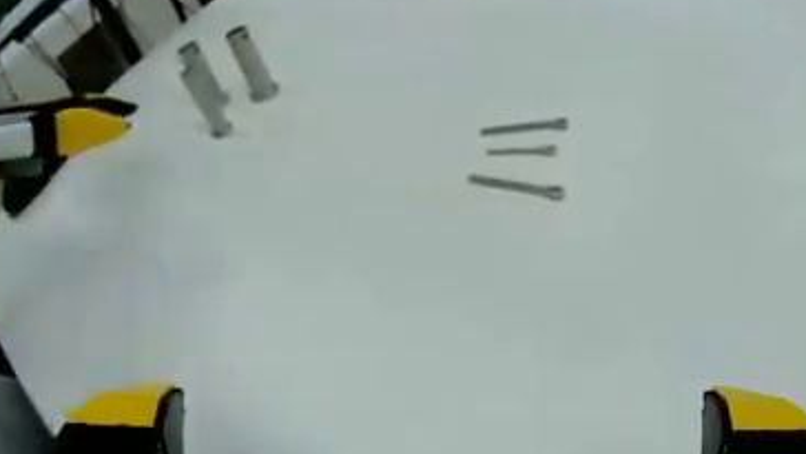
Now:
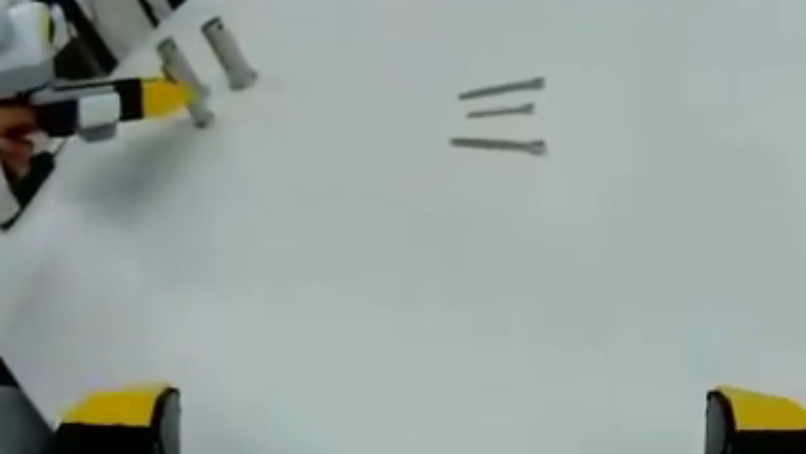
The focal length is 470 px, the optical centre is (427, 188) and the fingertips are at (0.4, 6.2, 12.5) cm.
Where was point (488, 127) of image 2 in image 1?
[508, 167]
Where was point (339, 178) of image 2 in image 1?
[355, 201]
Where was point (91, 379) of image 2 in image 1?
[96, 379]
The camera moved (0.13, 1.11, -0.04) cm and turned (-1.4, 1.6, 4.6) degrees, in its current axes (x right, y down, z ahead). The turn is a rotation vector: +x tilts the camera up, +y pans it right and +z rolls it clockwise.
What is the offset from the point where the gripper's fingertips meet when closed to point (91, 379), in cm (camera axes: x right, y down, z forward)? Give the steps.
Match in image 1: (96, 379)
Lens distortion: too large to triangulate
Estimated depth ≈ 21.2 cm
Right of the camera ≈ -20.2 cm
Down from the camera ≈ 11.5 cm
From the fingertips = (right, down, depth) - fingertips = (-20.2, 11.5, 21.2) - (0.4, 6.2, 12.5) = (-20.6, 5.3, 8.7) cm
Is that point where the fingertips would close? no
